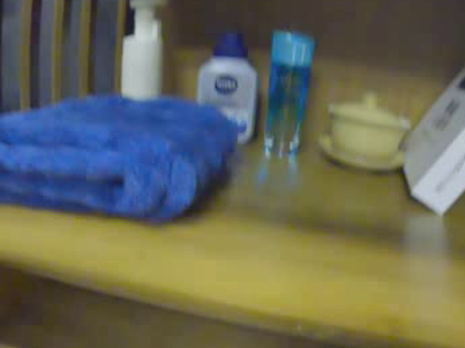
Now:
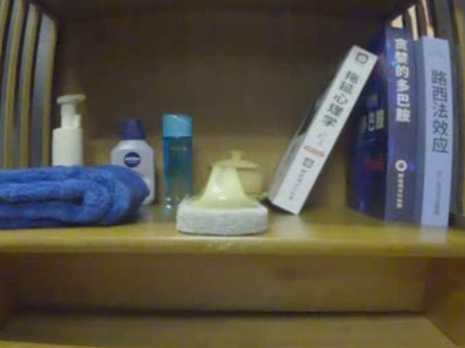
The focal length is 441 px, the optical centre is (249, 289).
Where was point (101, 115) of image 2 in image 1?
[190, 24]
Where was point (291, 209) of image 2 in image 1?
[435, 206]
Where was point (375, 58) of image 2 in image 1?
out of view
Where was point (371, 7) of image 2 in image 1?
out of view
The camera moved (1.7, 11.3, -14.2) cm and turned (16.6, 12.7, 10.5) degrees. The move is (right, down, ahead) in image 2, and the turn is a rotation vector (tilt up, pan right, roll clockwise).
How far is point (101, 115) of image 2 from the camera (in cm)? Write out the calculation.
In image 1: (190, 24)
Lens distortion: too large to triangulate
Depth by eye ~ 61.0 cm
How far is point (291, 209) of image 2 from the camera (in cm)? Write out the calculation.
In image 1: (435, 206)
Lens distortion: too large to triangulate
Depth by eye ~ 50.2 cm
